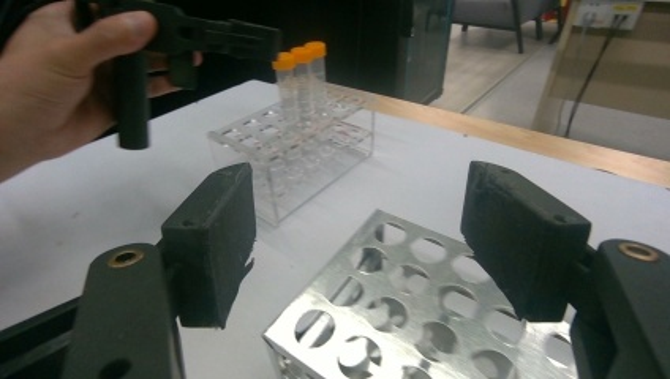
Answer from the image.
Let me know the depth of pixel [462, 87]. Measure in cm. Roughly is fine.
Approx. 238 centimeters.

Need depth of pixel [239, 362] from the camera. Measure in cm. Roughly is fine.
Approx. 21 centimeters.

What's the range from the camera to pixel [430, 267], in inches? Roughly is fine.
Approx. 7 inches.

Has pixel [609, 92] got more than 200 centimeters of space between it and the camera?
No.

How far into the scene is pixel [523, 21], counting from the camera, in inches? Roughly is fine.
Approx. 118 inches.

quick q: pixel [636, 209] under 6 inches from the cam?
No.

